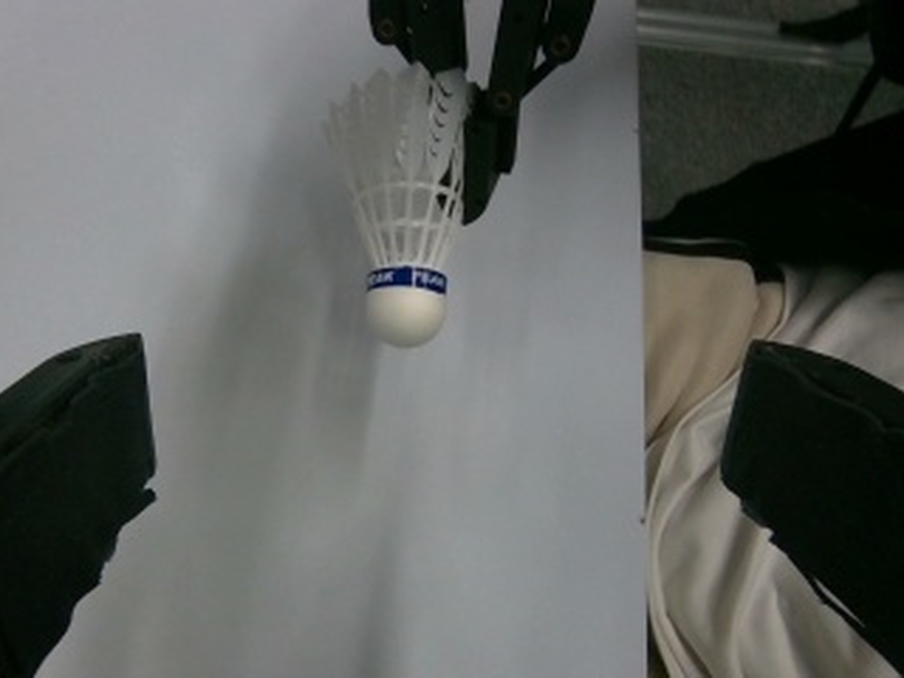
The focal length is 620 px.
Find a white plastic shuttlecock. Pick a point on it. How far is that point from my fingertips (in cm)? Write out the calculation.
Where the fingertips would meet: at (433, 380), depth ≈ 11.4 cm
White plastic shuttlecock: at (396, 125), depth ≈ 18.7 cm
Forward = object depth − fingertip depth = 18.7 − 11.4 = 7.3 cm
Right of the fingertips ≈ -0.5 cm
Down from the fingertips ≈ -7.3 cm
Straight-line distance = √(forward² + right² + down²) = √(7.3² + (-0.5)² + (-7.3)²) = 10.3 cm
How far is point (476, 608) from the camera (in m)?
0.236
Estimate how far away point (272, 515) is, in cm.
25.2
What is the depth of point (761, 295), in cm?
35.0
